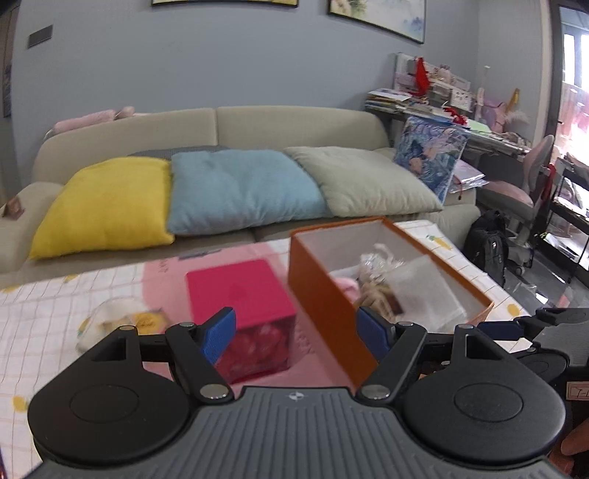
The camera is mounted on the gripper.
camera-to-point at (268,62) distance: 1.26 metres
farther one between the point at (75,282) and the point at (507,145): The point at (507,145)
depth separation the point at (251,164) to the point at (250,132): 0.46 metres
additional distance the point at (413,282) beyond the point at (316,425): 0.37 metres
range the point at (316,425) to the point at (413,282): 0.41 metres
